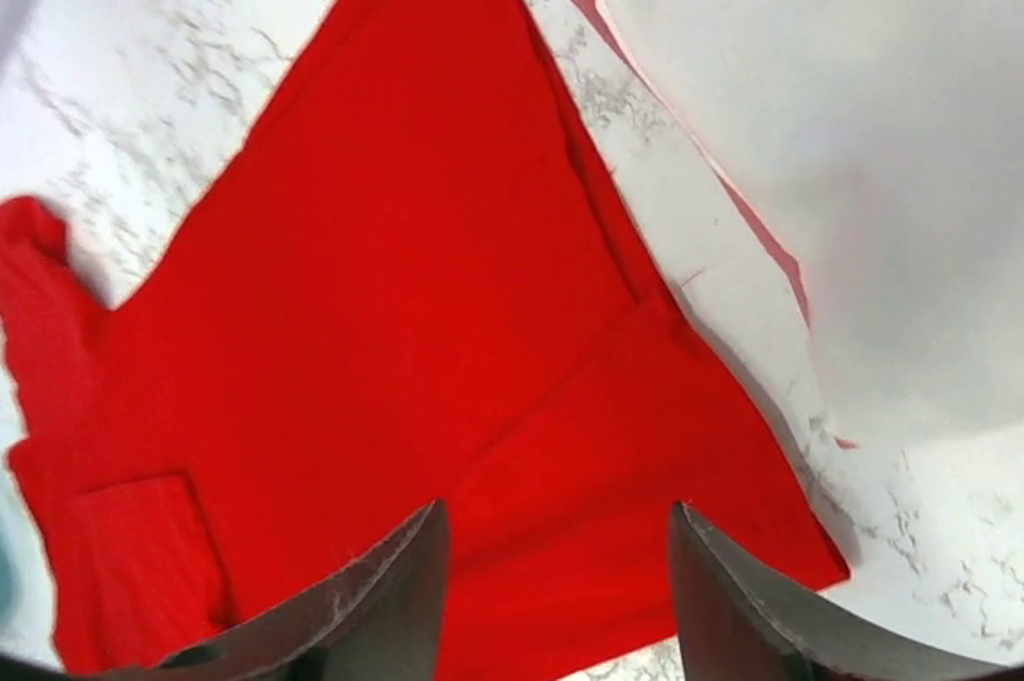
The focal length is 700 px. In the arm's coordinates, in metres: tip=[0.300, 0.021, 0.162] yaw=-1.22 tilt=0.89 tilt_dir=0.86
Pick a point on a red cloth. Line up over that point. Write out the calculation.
Red cloth: at (409, 309)
Going straight down, the gripper lands at: (745, 441)
Error right in the image: about -0.172 m
Error up in the image: about 0.056 m
Image right, in the arm's axes = (cos(yaw), sin(yaw)) = (cos(-1.22), sin(-1.22)) = (0.344, -0.939)
Image up, in the arm's axes = (-sin(yaw), cos(yaw)) = (0.939, 0.344)
Move = error right * image right + error up * image up = -0.172 * (0.344, -0.939) + 0.056 * (0.939, 0.344) = (-0.007, 0.181) m
New position = tip + move = (0.300, 0.021) + (-0.007, 0.181) = (0.293, 0.202) m
Length of the move = sqrt((-0.007)^2 + 0.181^2) = 0.181 m
Already lined up (within 0.02 m)? 0.181 >= 0.02, so no
